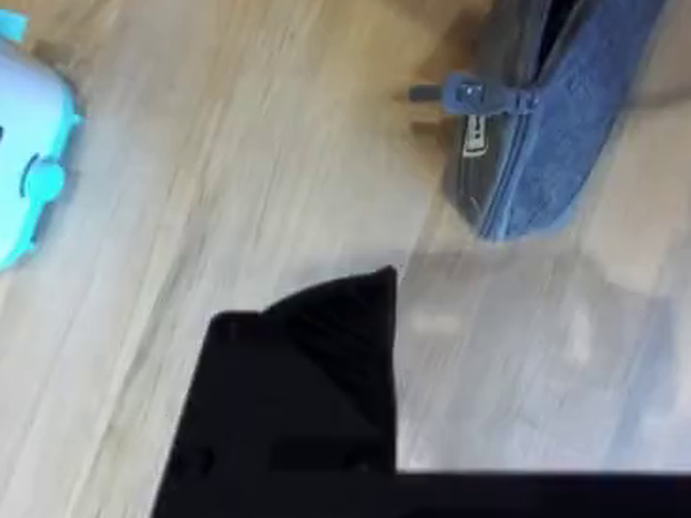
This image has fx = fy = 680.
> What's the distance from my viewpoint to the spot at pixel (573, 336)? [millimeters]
388 millimeters
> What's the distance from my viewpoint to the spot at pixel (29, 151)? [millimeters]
396 millimeters
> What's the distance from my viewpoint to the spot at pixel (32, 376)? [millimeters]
444 millimeters
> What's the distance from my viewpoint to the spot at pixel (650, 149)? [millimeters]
385 millimeters
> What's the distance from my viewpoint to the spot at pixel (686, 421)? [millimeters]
375 millimeters
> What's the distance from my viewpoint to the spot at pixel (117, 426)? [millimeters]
433 millimeters
